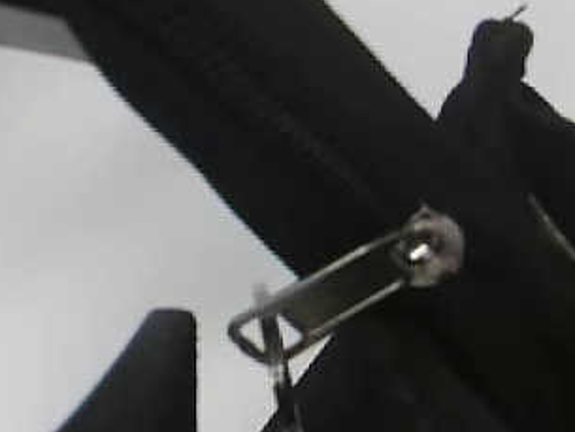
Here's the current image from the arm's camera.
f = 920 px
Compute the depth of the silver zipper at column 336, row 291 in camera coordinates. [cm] Approx. 11.1 cm.
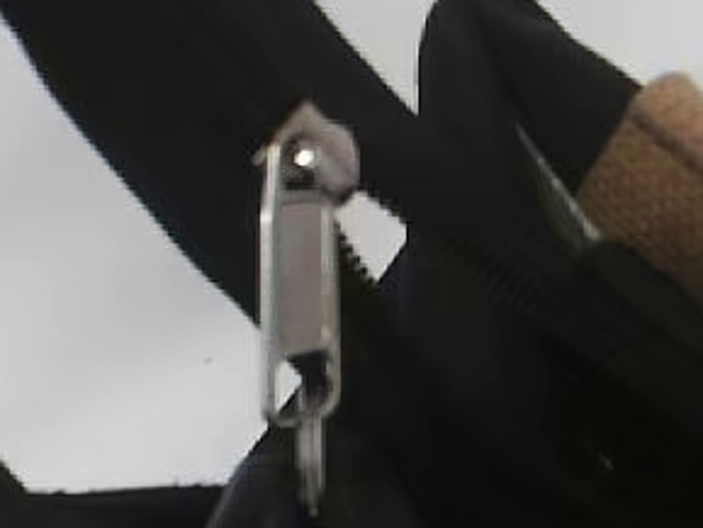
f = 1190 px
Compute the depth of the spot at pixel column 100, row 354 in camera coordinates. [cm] Approx. 32.7 cm.
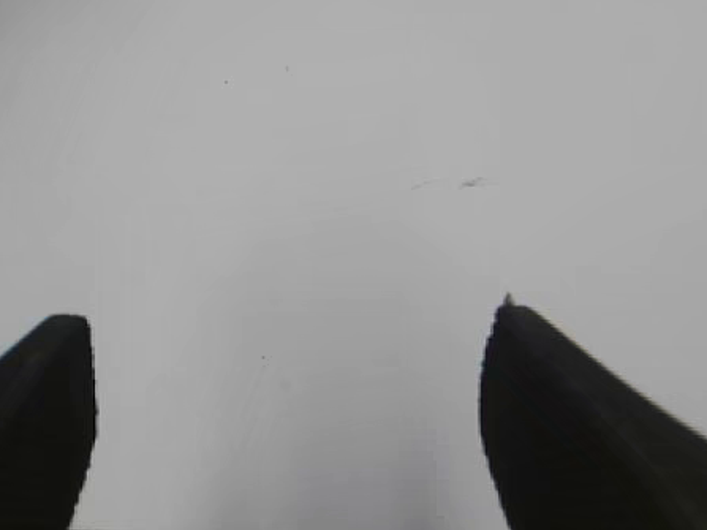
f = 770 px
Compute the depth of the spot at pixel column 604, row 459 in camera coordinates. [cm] Approx. 8.7 cm.
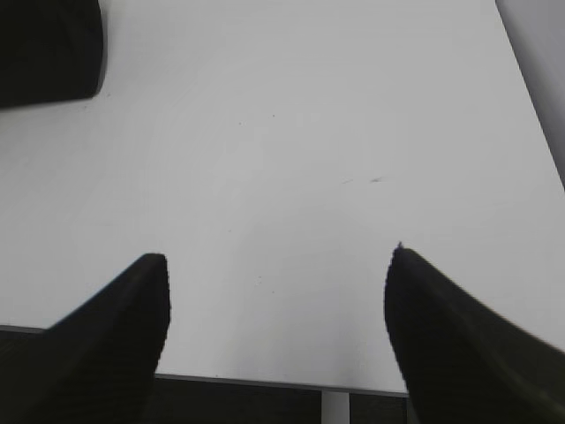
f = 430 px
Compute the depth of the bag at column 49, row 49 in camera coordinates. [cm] Approx. 39.1 cm.
